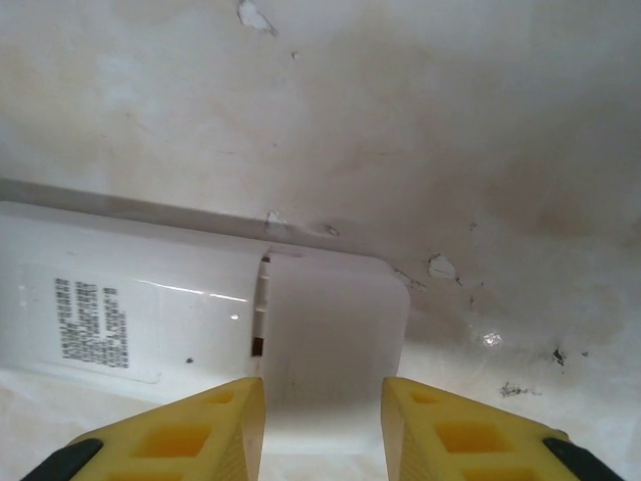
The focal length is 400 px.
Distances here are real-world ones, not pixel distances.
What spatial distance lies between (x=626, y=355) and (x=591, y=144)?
0.194 ft

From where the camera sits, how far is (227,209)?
116 millimetres

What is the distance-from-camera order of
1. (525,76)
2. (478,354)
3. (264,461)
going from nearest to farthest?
(525,76) → (478,354) → (264,461)

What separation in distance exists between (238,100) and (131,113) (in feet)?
0.10

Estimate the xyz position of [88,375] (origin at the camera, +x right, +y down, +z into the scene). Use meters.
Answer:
(-0.069, 0.040, 0.118)

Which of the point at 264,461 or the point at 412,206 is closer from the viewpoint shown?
the point at 412,206

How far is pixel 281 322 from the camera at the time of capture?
0.321 ft

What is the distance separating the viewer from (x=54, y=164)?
12.1 centimetres

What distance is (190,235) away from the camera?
11.2 centimetres

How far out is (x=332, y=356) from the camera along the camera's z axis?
9.9cm

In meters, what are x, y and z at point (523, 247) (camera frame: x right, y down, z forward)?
(0.054, 0.002, 0.106)

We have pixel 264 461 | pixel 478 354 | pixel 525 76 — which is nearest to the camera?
pixel 525 76

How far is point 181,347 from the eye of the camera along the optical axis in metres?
0.11

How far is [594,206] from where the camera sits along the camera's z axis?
0.329 ft

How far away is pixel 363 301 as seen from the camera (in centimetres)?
9.7

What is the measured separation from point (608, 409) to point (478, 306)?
0.05 meters

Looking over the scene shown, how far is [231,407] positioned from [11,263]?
0.08m

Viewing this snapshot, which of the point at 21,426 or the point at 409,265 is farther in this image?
the point at 21,426

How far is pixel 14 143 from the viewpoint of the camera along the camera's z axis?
4.76 inches

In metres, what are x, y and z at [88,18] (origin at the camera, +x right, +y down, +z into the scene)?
(-0.063, -0.060, 0.108)

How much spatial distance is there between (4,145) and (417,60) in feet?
0.41

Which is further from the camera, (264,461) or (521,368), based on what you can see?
(264,461)
